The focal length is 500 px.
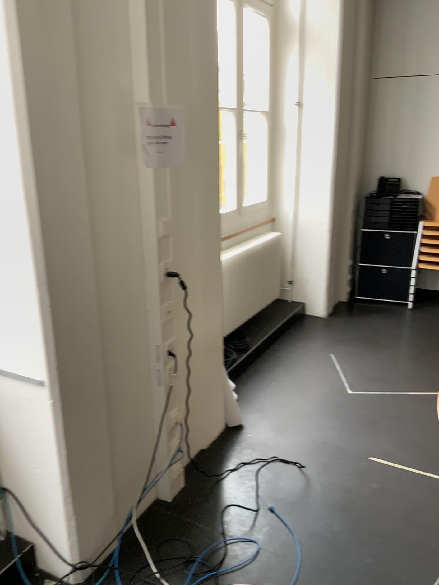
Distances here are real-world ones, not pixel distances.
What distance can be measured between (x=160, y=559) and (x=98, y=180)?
1492 mm

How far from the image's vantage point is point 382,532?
2.13 metres

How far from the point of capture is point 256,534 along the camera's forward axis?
6.95ft

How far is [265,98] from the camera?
13.9 feet

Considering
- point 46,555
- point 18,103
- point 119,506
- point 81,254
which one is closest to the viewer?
point 18,103

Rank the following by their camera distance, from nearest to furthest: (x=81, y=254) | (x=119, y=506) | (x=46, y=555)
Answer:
1. (x=81, y=254)
2. (x=46, y=555)
3. (x=119, y=506)

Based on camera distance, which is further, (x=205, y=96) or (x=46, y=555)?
(x=205, y=96)

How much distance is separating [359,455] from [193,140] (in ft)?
5.92

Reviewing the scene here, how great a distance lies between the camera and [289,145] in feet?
14.1

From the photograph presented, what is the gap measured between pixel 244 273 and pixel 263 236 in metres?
0.47

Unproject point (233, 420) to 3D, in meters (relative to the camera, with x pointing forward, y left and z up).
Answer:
(2.94, -0.08, -0.75)

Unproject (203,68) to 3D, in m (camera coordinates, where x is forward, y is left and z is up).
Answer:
(2.22, 0.07, 1.01)

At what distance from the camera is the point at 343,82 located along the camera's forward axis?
4.22 metres

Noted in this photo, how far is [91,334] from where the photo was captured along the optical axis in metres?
1.80

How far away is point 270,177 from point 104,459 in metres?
3.12

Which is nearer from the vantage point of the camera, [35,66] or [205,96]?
[35,66]

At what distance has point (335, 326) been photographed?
4.41 m

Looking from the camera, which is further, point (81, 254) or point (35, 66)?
point (81, 254)

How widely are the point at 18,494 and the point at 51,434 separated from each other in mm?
382

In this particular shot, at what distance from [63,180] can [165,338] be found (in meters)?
0.93

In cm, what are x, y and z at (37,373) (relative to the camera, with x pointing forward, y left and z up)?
(164, 60, -27)

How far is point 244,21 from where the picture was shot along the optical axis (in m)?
3.89

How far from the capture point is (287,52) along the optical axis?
4.06 metres
